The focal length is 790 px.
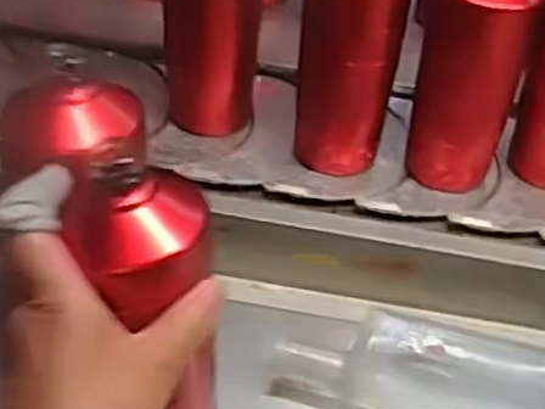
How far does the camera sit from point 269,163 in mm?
687

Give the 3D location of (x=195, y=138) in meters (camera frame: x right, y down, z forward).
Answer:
(-0.069, -0.060, 0.718)

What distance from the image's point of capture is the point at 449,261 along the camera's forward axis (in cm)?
60.8

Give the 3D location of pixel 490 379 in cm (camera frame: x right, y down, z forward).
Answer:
(13.8, 11.0, 48.9)

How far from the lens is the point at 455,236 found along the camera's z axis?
621 millimetres

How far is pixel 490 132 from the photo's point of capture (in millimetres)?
637

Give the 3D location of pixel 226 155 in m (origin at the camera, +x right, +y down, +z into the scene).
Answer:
(-0.039, -0.044, 0.697)

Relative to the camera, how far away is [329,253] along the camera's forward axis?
62.4 cm

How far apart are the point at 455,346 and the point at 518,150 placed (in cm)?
24.0

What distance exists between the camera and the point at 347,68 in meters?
0.616

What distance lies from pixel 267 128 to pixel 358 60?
0.150 m

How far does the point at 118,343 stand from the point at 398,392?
0.206 m

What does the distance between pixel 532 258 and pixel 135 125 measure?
32.6 centimetres

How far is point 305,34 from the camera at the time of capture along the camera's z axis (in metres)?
0.635

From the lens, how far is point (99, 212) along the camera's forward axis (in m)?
0.382

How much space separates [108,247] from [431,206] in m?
0.337

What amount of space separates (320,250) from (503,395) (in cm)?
19.5

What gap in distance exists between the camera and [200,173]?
0.661 meters
